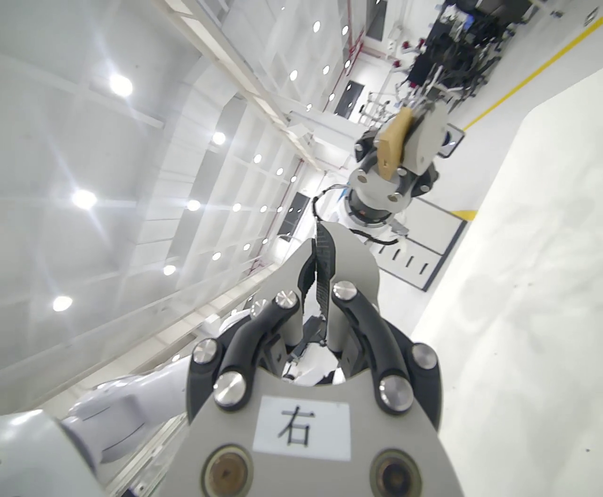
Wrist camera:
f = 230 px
What's the camera's distance to the spot at column 329, row 99? Tell me briefly. The spot at column 329, row 99 sits about 688 cm away.
Camera-to-spot at column 546, row 312 range? Tell me briefly. Around 24 cm.
What's the range from the camera to the spot at column 336, row 91? Tell me briefly. I'd say 678 cm.
Need depth of the spot at column 382, row 66 from the camera. Tell me briefly. Looks like 628 cm.
What depth does the camera see the spot at column 476, row 275 at? Tell me briefly. Close to 39 cm.
